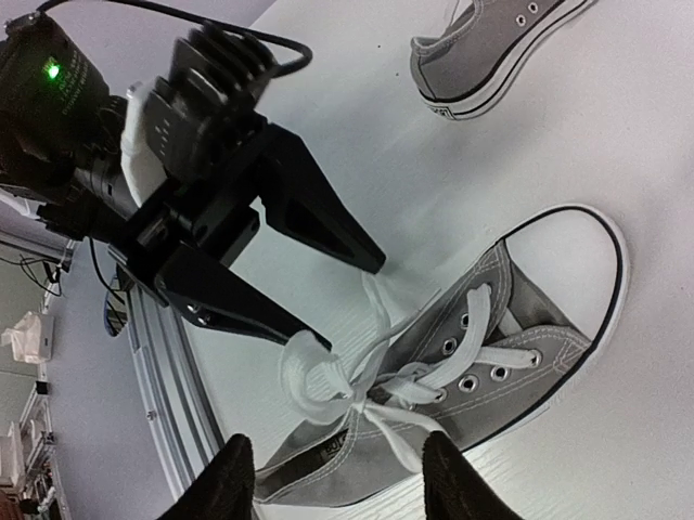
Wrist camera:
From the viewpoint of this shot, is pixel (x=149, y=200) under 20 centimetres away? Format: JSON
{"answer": true}
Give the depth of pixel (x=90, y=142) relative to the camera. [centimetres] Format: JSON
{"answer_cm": 16.1}
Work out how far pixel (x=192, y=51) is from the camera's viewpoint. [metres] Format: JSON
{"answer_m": 0.090}
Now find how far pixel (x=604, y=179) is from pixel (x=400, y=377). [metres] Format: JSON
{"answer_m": 0.176}
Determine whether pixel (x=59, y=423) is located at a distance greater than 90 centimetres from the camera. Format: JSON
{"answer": false}
